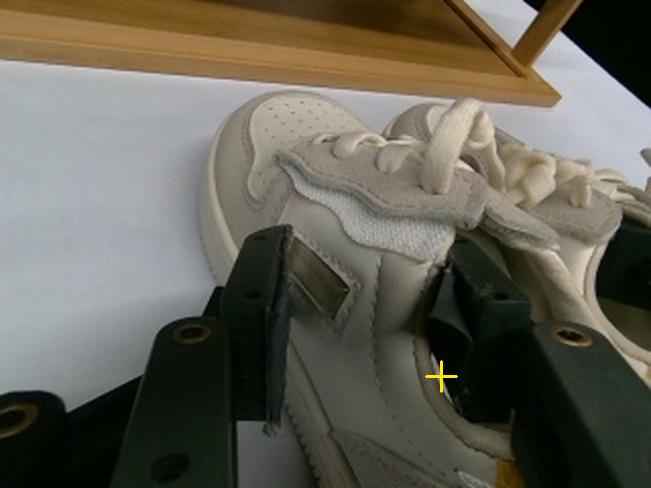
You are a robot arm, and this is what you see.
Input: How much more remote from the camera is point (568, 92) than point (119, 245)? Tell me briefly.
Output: 23 centimetres behind.
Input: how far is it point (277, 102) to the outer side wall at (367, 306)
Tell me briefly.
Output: Just about 9 centimetres.
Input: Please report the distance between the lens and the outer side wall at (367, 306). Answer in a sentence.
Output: It's roughly 9 centimetres from the lens.
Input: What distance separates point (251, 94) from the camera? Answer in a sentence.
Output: The depth is 21 centimetres.
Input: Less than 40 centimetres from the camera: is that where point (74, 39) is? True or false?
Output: true
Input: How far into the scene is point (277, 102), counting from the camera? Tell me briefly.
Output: About 15 centimetres from the camera.
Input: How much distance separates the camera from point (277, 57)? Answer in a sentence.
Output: Its depth is about 23 centimetres.
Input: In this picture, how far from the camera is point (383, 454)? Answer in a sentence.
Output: I'd estimate 8 centimetres.
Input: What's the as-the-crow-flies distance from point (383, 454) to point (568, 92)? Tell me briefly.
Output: Around 38 centimetres.
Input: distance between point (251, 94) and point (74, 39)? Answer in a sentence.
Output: I'd say 8 centimetres.
